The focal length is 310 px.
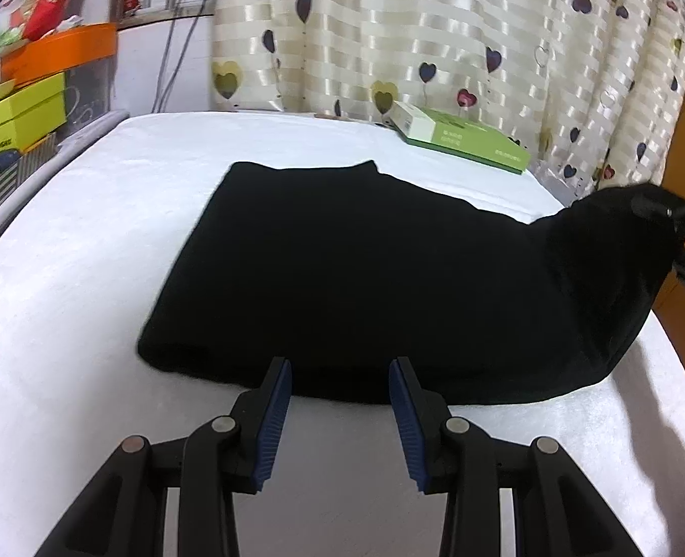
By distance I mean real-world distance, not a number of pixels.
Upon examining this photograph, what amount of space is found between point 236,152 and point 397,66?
1.354 feet

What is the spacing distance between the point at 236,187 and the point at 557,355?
268mm

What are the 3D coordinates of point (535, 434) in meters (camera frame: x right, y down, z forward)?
(0.110, 0.087, 0.135)

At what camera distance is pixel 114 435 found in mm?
98

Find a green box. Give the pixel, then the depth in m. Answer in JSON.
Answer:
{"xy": [460, 138], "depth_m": 0.440}

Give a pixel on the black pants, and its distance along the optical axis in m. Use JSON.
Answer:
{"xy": [369, 280], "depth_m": 0.188}

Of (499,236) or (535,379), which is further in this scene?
(499,236)

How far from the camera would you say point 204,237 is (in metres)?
0.185

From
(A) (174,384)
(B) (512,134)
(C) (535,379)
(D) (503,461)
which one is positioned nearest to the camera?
(D) (503,461)

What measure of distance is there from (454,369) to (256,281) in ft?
0.385

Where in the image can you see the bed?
(65, 316)

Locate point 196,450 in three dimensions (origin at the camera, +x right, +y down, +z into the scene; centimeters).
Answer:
(-3.6, 4.2, 6.2)

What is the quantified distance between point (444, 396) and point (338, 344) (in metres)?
0.060

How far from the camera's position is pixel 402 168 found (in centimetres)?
36.0

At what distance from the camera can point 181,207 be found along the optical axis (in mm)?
225

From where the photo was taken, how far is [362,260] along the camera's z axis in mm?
200

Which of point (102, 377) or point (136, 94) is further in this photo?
point (136, 94)

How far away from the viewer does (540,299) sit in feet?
0.672

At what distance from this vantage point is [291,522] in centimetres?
9.3

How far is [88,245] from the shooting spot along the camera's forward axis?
0.175 m

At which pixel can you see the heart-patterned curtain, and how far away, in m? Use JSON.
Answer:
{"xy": [420, 27], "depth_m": 0.443}
